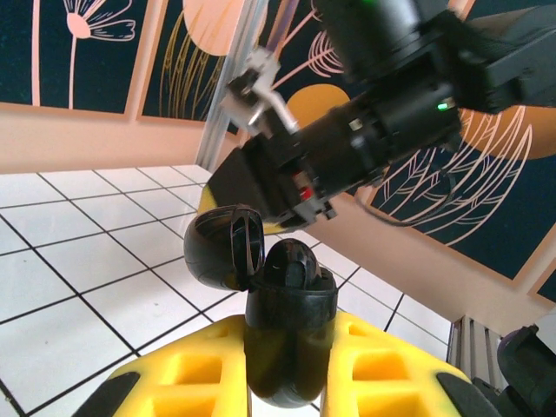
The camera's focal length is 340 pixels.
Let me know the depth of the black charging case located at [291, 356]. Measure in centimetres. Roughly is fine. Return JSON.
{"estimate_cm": 7}
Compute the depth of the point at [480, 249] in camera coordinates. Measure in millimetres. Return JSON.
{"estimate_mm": 676}
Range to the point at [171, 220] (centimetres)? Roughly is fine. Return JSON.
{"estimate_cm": 61}
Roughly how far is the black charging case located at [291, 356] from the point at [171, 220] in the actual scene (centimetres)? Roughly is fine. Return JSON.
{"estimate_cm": 57}
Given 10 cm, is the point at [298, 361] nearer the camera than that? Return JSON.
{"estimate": true}
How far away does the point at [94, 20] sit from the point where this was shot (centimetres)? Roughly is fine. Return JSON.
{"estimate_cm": 55}
